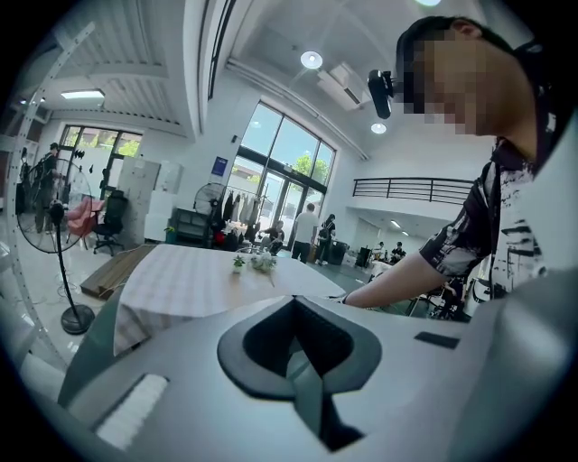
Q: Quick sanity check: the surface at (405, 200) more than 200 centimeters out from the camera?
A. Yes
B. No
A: A
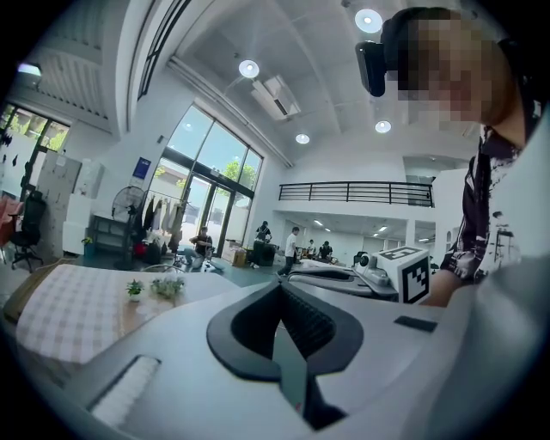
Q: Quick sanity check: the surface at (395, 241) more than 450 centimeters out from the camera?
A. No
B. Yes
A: B
